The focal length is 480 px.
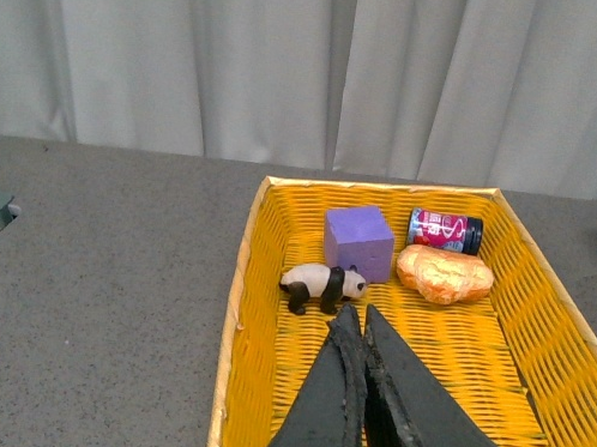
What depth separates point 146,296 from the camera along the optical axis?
47.8cm

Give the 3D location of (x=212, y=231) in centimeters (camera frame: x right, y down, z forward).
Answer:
(-10.2, 1.0, 57.3)

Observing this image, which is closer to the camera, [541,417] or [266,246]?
[541,417]

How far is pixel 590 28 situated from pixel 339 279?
17.32 inches

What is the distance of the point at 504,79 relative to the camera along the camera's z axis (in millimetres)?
599

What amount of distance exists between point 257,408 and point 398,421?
11.52 inches

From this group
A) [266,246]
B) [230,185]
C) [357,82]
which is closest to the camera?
[266,246]

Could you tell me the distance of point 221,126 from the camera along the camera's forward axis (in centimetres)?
71.4

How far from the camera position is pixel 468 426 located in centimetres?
6.6

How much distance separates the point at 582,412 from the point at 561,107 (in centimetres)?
42.7

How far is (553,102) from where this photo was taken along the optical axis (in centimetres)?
62.2

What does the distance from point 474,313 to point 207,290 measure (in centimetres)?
26.8

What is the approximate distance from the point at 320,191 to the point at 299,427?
1.643ft

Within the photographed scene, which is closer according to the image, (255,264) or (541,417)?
(541,417)

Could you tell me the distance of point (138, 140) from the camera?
73.0 cm

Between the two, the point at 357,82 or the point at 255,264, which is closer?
the point at 255,264

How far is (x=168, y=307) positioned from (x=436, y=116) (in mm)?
415

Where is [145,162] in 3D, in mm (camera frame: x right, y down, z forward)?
(-225, -90, 710)

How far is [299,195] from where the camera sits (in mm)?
562

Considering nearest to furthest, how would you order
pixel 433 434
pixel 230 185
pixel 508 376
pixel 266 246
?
pixel 433 434, pixel 508 376, pixel 266 246, pixel 230 185

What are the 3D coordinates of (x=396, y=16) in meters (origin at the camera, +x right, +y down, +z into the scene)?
(0.117, -0.248, 0.574)

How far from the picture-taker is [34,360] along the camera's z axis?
408 mm

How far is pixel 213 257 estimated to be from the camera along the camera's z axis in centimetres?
53.4
